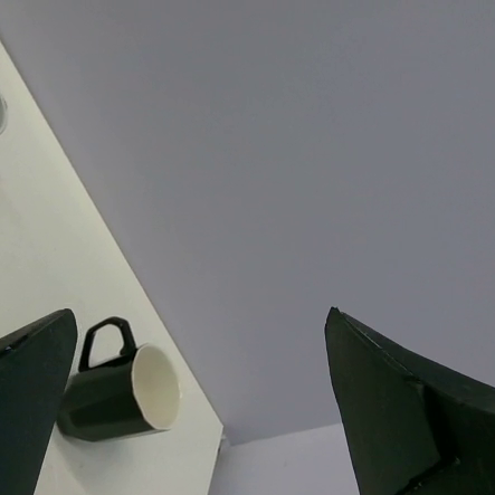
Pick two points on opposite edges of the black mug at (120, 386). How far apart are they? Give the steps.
Actual size ≈ 10.8 cm
Edges: (78, 371), (179, 407)
Size in pixels = √((179 - 78)² + (407 - 371)²) = 107 px
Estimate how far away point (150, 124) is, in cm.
56.7
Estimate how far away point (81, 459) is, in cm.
45.2
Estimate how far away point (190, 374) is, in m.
0.721
